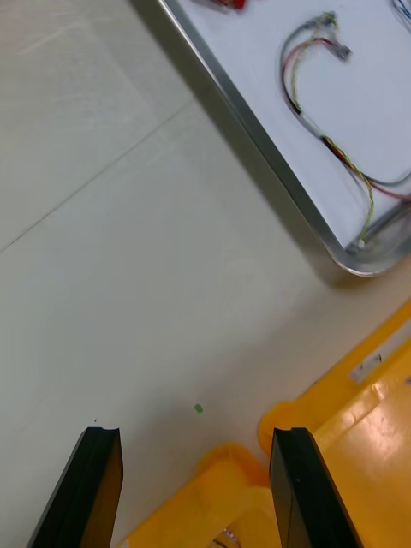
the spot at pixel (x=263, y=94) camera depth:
26cm
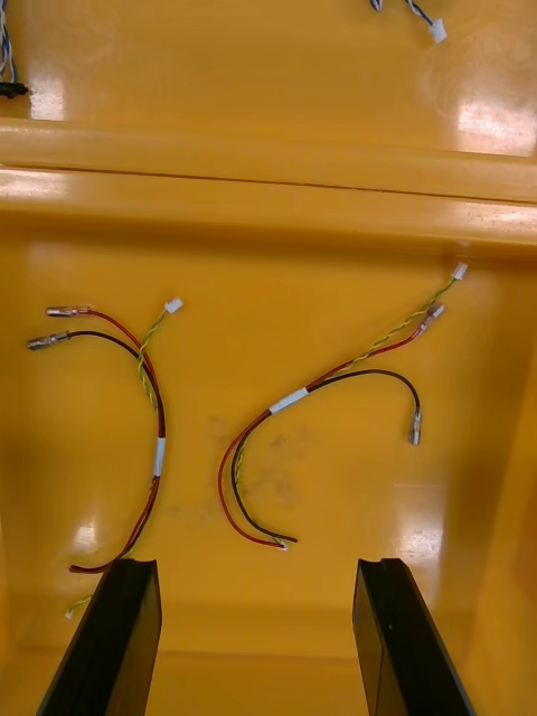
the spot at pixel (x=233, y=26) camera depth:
20cm
